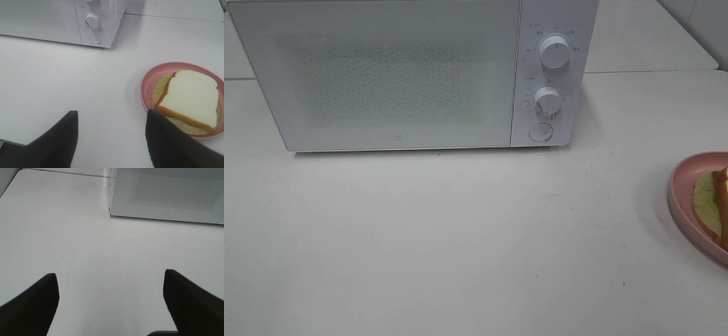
- the surface at x=160, y=15 camera range (millimeters): 699
- depth at the sandwich at pixel x=188, y=101 (millimeters): 363
- est. distance the surface at x=14, y=67 to the surface at x=113, y=86 (millimeters): 298
